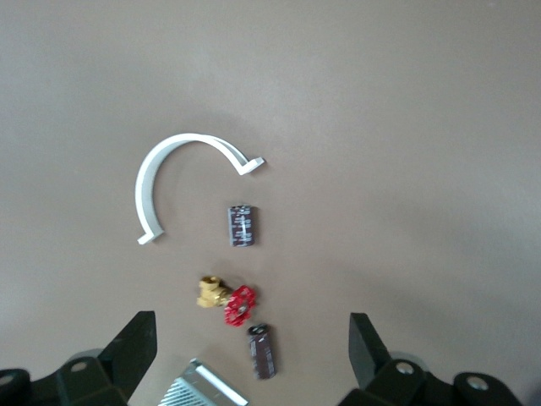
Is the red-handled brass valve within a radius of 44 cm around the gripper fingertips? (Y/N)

Y.

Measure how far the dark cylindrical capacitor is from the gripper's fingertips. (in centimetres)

27.0 cm.

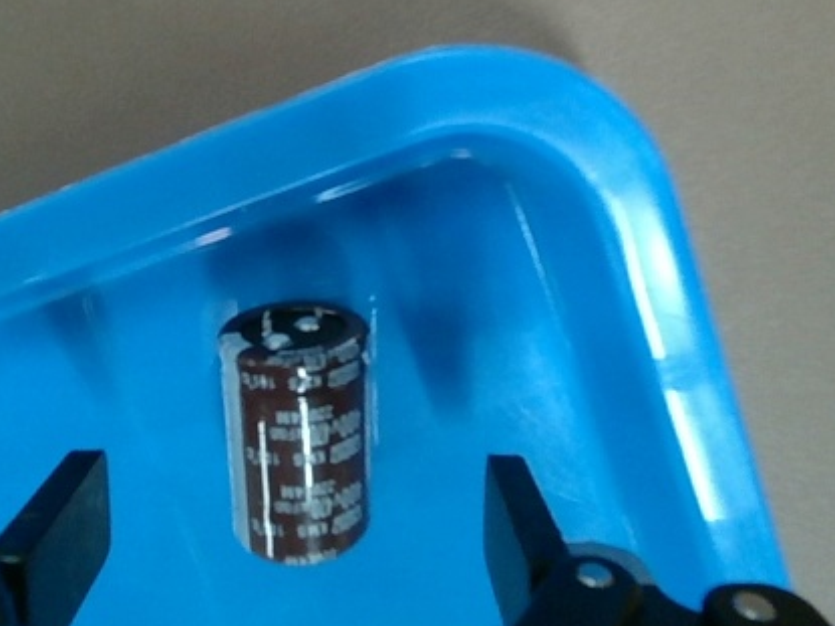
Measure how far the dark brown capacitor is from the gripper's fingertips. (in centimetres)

2.7 cm.

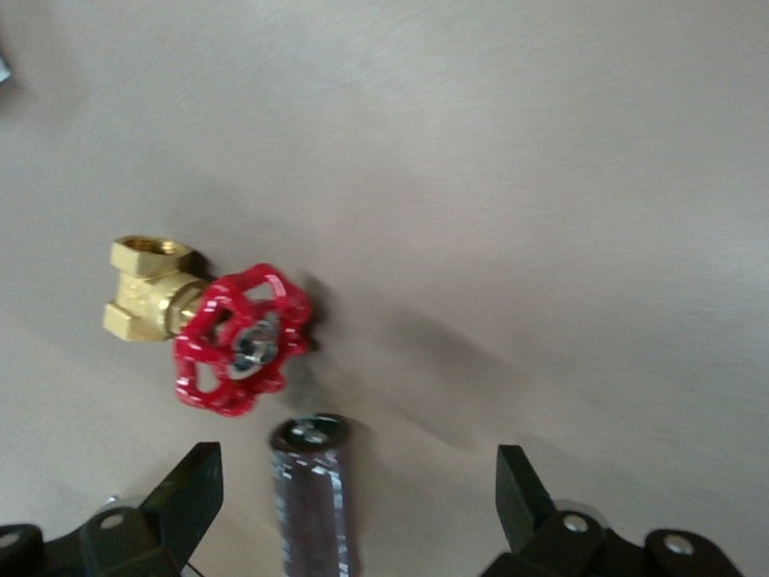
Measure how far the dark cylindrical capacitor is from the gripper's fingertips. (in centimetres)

1.7 cm.

